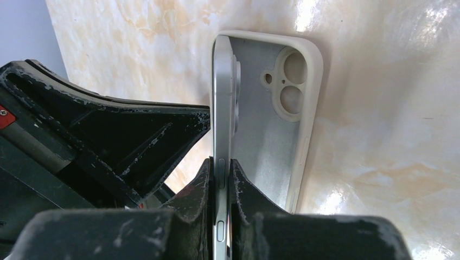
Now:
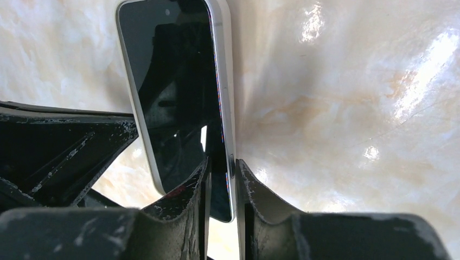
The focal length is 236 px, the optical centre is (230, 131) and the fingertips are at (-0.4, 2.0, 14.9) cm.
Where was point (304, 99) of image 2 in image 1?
[422, 168]
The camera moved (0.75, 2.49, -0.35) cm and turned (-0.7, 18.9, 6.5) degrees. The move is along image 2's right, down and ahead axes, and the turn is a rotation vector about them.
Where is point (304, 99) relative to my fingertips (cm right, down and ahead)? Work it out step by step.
Same point in image 1: (422, 168)
Lens distortion: small
Corrected for the turn = (422, 168) rotated by (0.7, -18.9, -6.5) degrees = (319, 145)
Parallax in y = 145 - 99 = 46 px
Pixels from centre = 145 - 131 = 14 px
Depth = (focal length · move down - pixels from centre · move ahead) / parallax = (236 · 2.49 - 14 · (-0.35)) / 46 = (587.64 - (-4.9)) / 46 = 592.54 / 46 = 12.9 cm
Right of the camera = (x - centre x) · depth / focal length = (304 - 230) · 12.9 / 236 = 4.0 cm
Down from the camera = (y - centre y) · depth / focal length = (99 - 131) · 12.9 / 236 = -1.7 cm
From the fingertips = (right, down, depth) - fingertips = (4.0, -1.7, 12.9) - (-0.4, 2.0, 14.9) = (4.4, -3.7, -2.0) cm
Between the fingers? no
